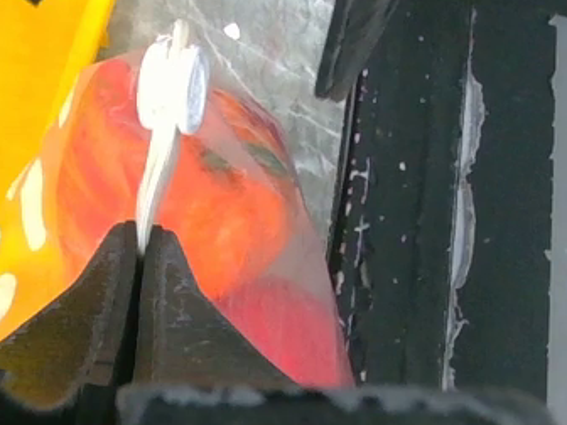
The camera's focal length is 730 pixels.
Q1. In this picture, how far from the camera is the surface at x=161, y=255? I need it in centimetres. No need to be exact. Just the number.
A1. 12

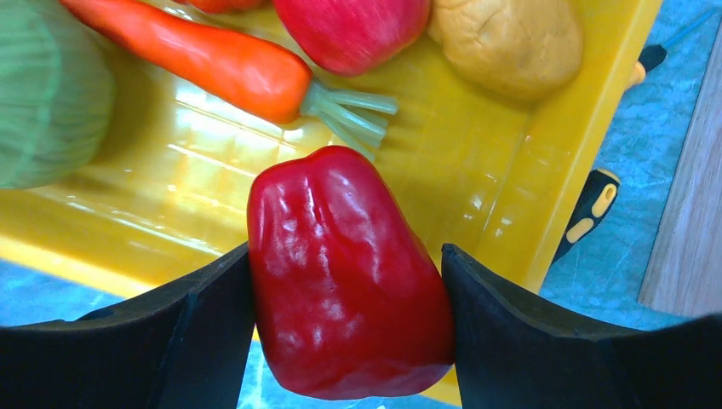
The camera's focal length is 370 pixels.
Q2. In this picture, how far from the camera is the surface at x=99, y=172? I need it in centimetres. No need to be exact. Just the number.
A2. 23

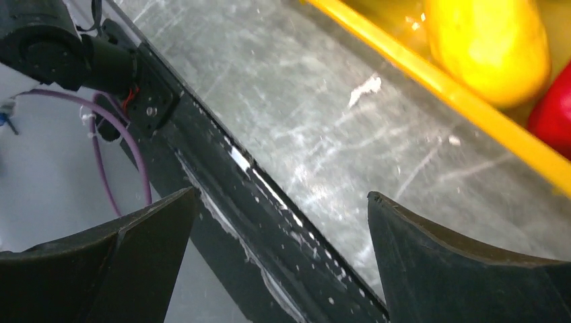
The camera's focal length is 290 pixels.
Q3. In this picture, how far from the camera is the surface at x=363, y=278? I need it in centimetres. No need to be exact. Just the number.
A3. 25

